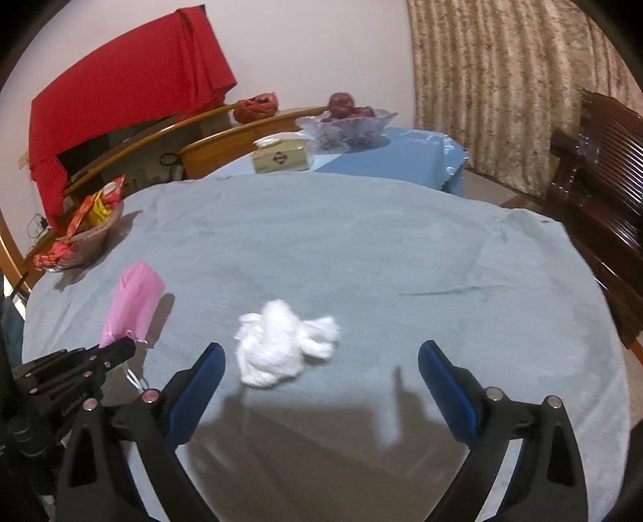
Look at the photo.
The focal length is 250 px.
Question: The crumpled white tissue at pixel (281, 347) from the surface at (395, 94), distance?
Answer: 2349 mm

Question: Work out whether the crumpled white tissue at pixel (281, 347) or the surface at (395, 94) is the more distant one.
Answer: The surface at (395, 94)

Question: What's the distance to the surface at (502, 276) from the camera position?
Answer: 185 mm

